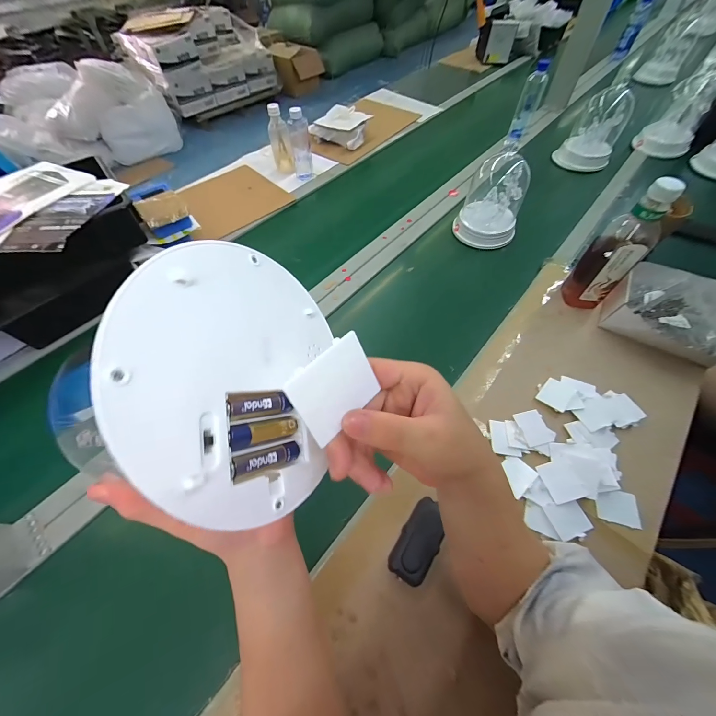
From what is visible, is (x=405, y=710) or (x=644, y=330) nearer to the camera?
(x=405, y=710)

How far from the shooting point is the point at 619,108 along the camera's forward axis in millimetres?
908

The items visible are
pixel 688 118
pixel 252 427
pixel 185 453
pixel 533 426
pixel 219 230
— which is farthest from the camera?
pixel 688 118

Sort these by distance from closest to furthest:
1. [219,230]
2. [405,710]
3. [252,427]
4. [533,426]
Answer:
[252,427] < [405,710] < [533,426] < [219,230]

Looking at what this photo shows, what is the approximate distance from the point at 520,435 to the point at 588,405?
0.413 ft

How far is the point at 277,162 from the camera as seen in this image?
1.01m

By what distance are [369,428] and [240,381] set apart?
78mm

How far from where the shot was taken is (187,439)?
0.438ft

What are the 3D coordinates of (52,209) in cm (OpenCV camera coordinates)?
(-58.6, -28.5, 58.2)

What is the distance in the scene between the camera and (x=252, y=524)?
15.0 cm

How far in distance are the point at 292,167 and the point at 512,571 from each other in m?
1.15

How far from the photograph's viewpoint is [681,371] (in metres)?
0.52

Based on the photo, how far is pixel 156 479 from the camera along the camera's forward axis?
12.1 cm

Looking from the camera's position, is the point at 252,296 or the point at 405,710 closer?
the point at 252,296

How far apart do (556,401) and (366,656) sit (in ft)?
1.53

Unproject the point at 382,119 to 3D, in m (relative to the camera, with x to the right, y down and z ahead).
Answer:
(0.098, -0.947, 1.201)

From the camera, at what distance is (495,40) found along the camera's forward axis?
148.4 cm

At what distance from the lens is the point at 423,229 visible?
84.3cm

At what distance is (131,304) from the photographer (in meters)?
0.12

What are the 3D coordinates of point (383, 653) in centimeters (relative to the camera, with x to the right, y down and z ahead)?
(3.1, 35.8, 36.6)

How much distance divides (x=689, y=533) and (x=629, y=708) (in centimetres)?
55.3

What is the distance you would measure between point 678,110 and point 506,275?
0.75 m

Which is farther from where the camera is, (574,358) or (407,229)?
(407,229)
